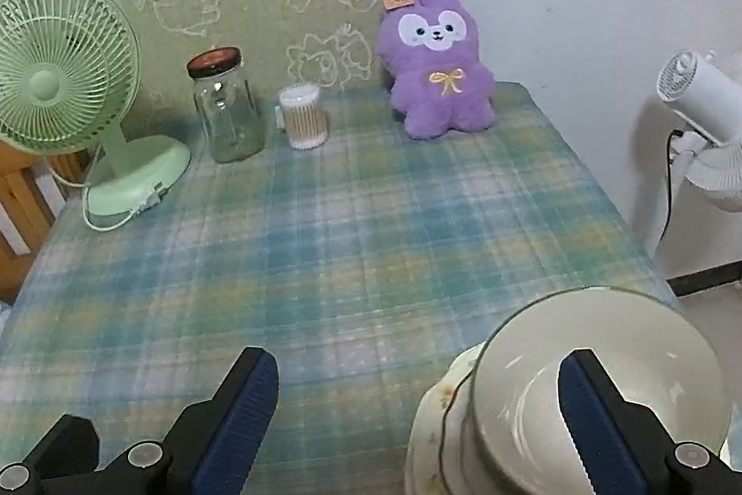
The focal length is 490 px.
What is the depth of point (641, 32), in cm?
72.9
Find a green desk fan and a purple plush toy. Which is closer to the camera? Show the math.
Green desk fan: at (54, 54), depth ≈ 36.8 cm
Purple plush toy: at (427, 43), depth ≈ 58.7 cm
Comparison: 36.8 < 58.7
Answer: green desk fan
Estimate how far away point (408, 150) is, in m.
0.603
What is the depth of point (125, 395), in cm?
35.0
